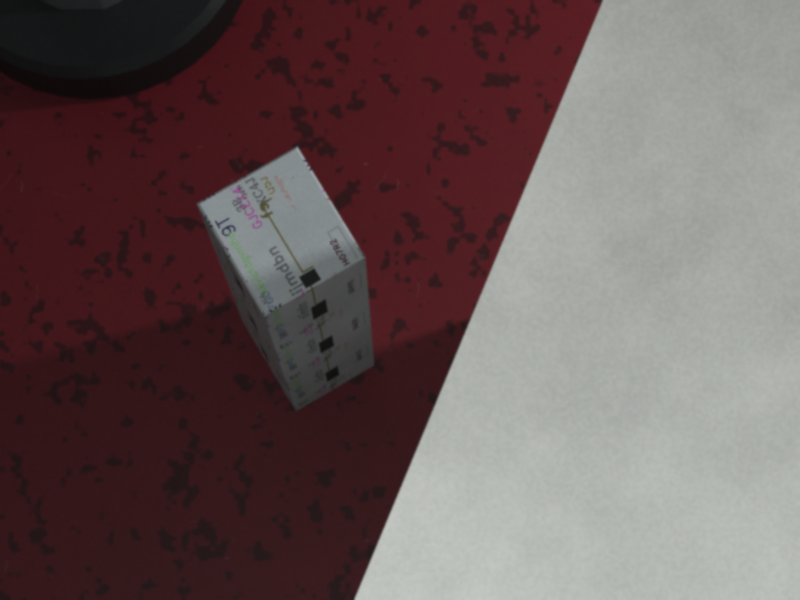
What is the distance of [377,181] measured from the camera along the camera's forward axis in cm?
83.2

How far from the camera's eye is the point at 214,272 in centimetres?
82.3

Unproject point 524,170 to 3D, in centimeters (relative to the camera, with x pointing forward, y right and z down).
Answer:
(83.3, 5.6, -5.8)

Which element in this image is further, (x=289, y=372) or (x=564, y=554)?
(x=289, y=372)

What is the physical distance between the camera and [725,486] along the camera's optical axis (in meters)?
0.340

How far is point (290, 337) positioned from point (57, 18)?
0.734 ft

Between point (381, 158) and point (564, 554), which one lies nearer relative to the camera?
point (564, 554)

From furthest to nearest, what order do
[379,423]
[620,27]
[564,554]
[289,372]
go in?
[379,423]
[289,372]
[620,27]
[564,554]

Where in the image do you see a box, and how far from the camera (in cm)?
(293, 276), 62.6 cm

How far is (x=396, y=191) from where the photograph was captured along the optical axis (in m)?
0.831

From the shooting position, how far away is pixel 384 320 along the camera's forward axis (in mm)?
818

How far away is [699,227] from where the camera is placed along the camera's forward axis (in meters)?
0.351

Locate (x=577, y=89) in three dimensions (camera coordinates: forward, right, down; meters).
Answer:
(0.357, 0.034, -0.041)

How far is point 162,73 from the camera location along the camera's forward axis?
828mm

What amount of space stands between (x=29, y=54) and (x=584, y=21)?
0.250m

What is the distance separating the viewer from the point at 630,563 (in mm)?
337

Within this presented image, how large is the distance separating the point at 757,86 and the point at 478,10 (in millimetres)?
502
